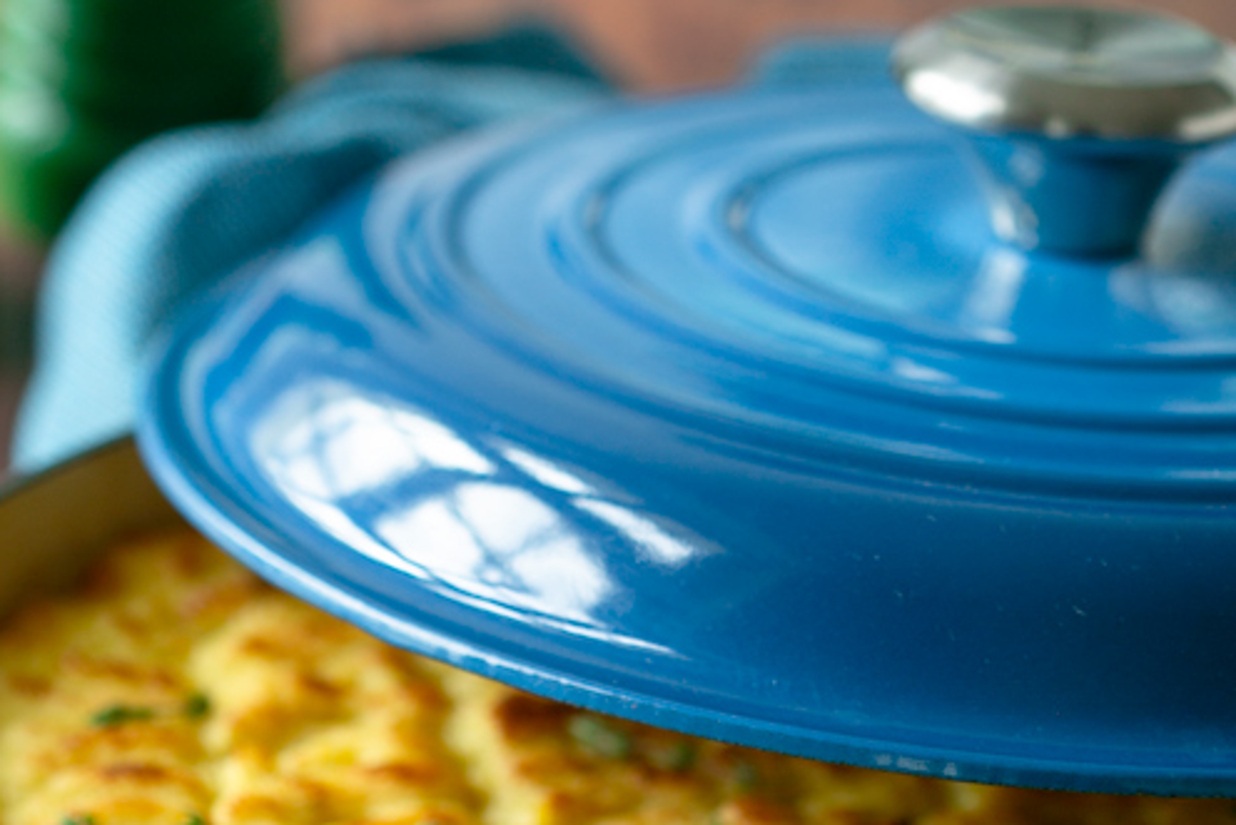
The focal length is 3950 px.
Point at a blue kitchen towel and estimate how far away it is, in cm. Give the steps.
Pixel: (247, 210)
Edges: (18, 414), (541, 26)
Size in pixels = √((541 - 18)² + (414 - 26)²) = 651 px
True size ≈ 13.7 cm
Depth = focal length × true size / size in pixels = 3950 × 13.7 / 651 = 83.1 cm
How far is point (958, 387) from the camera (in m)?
0.601
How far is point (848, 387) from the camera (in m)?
0.602
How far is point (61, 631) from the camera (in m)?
0.704
